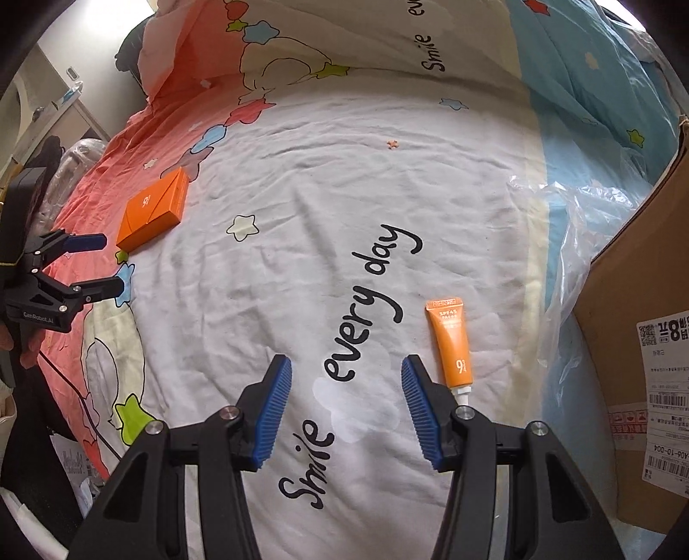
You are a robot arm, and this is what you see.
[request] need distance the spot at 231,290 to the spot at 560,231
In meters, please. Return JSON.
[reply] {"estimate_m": 0.273}
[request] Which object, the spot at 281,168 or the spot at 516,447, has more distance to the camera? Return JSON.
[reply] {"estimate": "spot at 281,168"}
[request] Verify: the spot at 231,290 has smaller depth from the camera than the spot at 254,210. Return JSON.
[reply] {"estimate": true}
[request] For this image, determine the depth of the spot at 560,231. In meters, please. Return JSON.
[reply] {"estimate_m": 0.162}
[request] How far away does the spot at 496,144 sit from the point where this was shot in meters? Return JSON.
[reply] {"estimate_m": 0.207}
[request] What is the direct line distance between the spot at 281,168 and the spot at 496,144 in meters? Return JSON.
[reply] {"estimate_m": 0.222}
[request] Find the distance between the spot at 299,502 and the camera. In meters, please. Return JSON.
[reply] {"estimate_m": 0.133}
